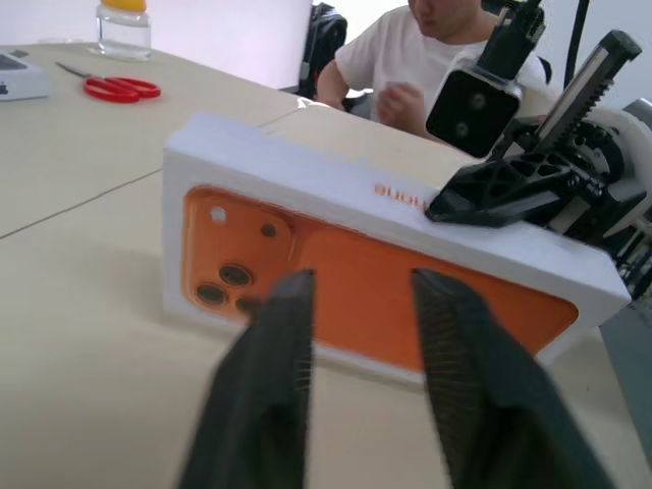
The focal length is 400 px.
Please report the distance between the lens and pixel (342, 55).
=> roughly 100.4 cm
Which object, pixel (492, 36) or the person at (428, 61), has more distance to the camera?
=> the person at (428, 61)
Would you say pixel (476, 188) or pixel (351, 62) is farther from the camera?
=> pixel (351, 62)
